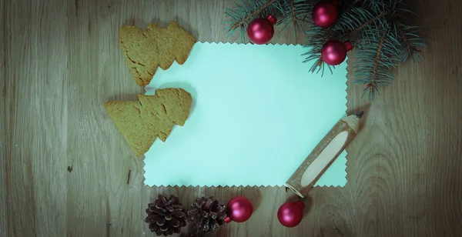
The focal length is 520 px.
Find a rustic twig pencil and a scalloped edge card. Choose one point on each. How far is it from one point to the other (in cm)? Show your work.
Rustic twig pencil: pixel (324, 155), depth ≈ 54.6 cm
Scalloped edge card: pixel (247, 116), depth ≈ 55.7 cm
Difference across the image ≈ 9.1 cm
Depth difference = 55.7 - 54.6 = 1.1 cm
Straight-line distance = √(difference across the image² + depth difference²) = √(9.1² + 1.1²) = 9.2 cm
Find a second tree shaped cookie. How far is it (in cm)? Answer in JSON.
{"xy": [150, 117], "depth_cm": 54.2}
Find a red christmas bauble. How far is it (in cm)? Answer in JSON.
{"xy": [335, 51], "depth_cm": 51.0}
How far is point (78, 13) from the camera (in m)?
0.55
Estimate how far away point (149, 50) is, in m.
0.54
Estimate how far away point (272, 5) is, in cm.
51.8
